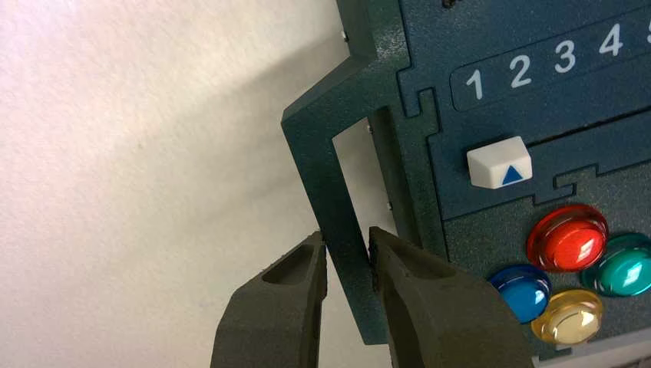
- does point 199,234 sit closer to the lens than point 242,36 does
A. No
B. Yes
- A.
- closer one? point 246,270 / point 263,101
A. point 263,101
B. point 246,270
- A.
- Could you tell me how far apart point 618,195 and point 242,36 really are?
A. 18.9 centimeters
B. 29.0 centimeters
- A.
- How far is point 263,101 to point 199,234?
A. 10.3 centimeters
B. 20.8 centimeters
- A.
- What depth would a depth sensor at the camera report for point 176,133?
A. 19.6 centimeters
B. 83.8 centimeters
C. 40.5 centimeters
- A.
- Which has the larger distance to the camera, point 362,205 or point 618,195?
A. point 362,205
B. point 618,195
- A.
